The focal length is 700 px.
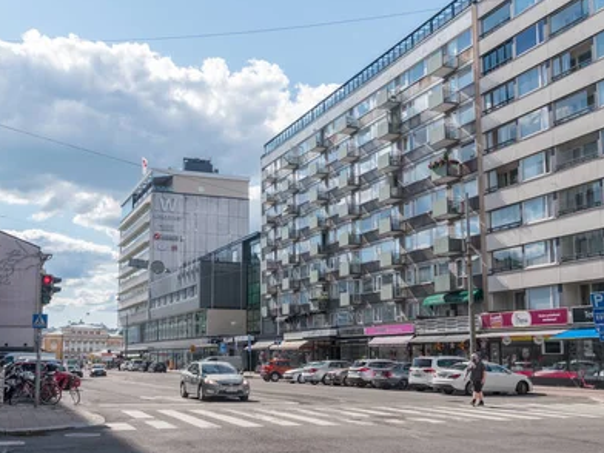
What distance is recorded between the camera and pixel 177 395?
28.1 metres

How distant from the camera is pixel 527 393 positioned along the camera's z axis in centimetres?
3216

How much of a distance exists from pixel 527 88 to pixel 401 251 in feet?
53.0

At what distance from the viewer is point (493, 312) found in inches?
1783

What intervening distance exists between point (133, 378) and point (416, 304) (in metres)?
23.6

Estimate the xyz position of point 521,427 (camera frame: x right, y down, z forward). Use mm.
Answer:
(4981, 4585, 16294)

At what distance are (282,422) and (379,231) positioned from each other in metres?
41.7

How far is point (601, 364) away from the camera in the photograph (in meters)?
36.6

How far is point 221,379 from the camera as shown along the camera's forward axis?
2421 cm

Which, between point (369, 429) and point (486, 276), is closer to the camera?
point (369, 429)

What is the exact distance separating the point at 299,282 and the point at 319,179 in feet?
35.8

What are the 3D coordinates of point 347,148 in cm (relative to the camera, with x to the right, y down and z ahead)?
(409, -709, 6521)

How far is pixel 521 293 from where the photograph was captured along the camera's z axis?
44284 mm

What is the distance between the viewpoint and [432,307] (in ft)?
168

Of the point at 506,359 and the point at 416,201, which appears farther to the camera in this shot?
the point at 416,201

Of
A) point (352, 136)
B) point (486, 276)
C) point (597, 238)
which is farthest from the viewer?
point (352, 136)

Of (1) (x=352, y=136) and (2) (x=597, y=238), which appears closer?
(2) (x=597, y=238)

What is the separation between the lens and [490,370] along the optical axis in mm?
30709

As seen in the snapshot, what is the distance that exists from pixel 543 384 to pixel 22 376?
28378mm

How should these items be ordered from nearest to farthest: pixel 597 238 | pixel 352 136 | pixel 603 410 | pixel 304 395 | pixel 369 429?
pixel 369 429, pixel 603 410, pixel 304 395, pixel 597 238, pixel 352 136

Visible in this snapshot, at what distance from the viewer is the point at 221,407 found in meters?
21.0

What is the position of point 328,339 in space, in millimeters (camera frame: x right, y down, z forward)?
(2407, 10238, 63613)

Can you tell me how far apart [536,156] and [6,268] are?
186 feet
